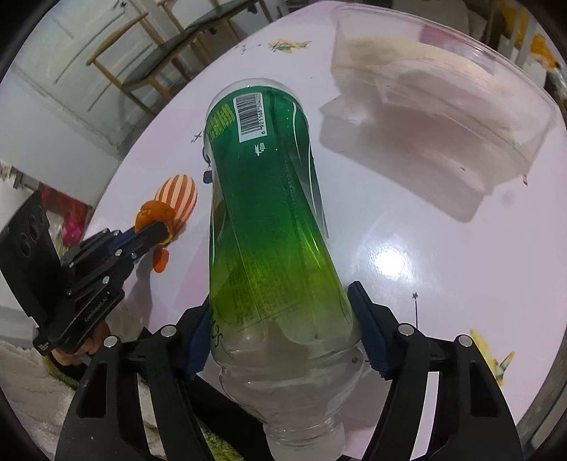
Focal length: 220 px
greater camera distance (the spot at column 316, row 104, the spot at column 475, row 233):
The spot at column 316, row 104
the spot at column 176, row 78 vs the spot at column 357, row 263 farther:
The spot at column 176, row 78
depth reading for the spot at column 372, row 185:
13.9 centimeters
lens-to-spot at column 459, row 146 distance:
12.8 centimeters
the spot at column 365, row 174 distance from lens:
14.2 centimeters
